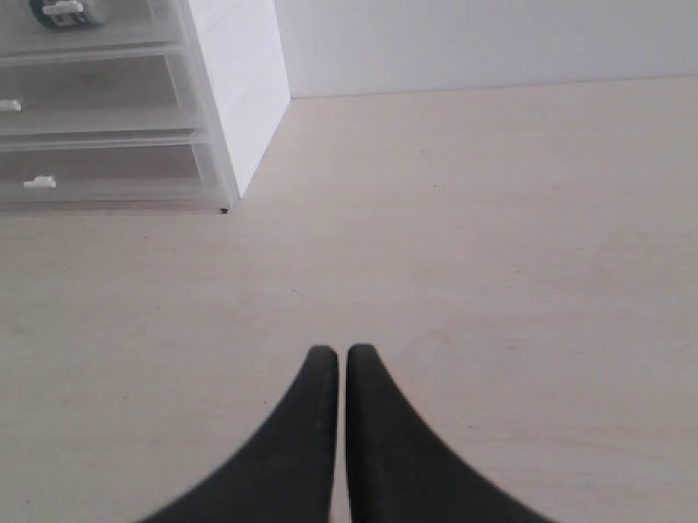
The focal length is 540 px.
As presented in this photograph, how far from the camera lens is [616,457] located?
26.5 centimetres

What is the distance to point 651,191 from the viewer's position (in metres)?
0.443

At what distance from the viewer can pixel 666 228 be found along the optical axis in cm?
40.3

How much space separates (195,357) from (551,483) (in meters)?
0.216

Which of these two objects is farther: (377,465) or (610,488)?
(610,488)

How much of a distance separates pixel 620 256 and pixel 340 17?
405 mm

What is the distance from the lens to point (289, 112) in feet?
2.132

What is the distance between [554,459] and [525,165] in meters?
0.297

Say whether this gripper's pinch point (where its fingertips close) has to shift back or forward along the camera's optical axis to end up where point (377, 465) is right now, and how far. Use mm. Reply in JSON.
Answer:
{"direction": "back", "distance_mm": 48}

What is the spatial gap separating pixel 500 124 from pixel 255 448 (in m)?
0.542

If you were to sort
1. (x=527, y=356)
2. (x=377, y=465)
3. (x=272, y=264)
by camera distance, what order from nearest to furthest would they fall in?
(x=377, y=465), (x=527, y=356), (x=272, y=264)

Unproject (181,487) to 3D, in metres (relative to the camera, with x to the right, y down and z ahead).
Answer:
(-0.084, 0.127, 0.276)

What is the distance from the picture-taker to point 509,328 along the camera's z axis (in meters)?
0.339

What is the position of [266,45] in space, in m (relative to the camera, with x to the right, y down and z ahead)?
(-0.087, -0.210, 0.585)

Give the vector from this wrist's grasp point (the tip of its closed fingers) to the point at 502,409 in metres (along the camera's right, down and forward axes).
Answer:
(0.084, 0.061, 0.173)

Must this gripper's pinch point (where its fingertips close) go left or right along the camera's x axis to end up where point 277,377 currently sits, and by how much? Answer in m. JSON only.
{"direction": "left", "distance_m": 0.042}

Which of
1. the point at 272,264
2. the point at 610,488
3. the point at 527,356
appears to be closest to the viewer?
the point at 610,488

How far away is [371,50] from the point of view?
63.5cm

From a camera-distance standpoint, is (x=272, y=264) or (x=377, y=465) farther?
(x=272, y=264)

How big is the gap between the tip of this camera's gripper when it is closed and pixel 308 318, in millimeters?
246

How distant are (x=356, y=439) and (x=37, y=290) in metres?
0.407

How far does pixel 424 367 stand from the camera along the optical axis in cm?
32.0

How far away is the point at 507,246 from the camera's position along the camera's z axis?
1.326 feet

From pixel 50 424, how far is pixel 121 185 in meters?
0.238

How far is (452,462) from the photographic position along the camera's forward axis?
7.3cm

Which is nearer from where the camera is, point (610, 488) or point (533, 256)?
point (610, 488)

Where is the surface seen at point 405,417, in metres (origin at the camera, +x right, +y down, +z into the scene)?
(0.009, 0.028, 0.086)
